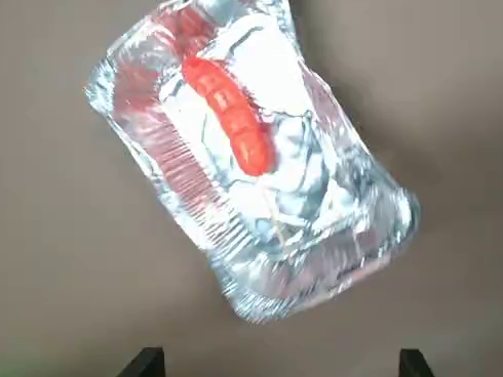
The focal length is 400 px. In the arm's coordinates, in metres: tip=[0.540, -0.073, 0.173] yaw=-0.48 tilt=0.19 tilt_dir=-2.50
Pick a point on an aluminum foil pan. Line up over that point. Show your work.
Aluminum foil pan: pixel (314, 221)
Where the gripper would land: (316, 225)
Error right in the image: about -0.002 m
Error up in the image: about 0.004 m
Image right, in the arm's axes = (cos(yaw), sin(yaw)) = (cos(-0.48), sin(-0.48)) = (0.887, -0.462)
Image up, in the arm's axes = (-sin(yaw), cos(yaw)) = (0.462, 0.887)
Move = error right * image right + error up * image up = -0.002 * (0.887, -0.462) + 0.004 * (0.462, 0.887) = (0.000, 0.004) m
Goal = tip + move = (0.540, -0.073) + (0.000, 0.004) = (0.540, -0.069) m
Length of the move = sqrt(0.000^2 + 0.004^2) = 0.004 m
Already lined up (within 0.02 m)? 0.004 < 0.02, so yes
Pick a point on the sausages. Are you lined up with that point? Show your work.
Sausages: pixel (227, 114)
Where the gripper would land: (316, 225)
Error right in the image: about -0.067 m
Error up in the image: about 0.088 m
Image right, in the arm's axes = (cos(yaw), sin(yaw)) = (cos(-0.48), sin(-0.48)) = (0.887, -0.462)
Image up, in the arm's axes = (-sin(yaw), cos(yaw)) = (0.462, 0.887)
Move = error right * image right + error up * image up = -0.067 * (0.887, -0.462) + 0.088 * (0.462, 0.887) = (-0.019, 0.109) m
Goal = tip + move = (0.540, -0.073) + (-0.019, 0.109) = (0.521, 0.036) m
Length of the move = sqrt((-0.019)^2 + 0.109^2) = 0.111 m
Lined up (within 0.02 m)? 0.111 >= 0.02, so no
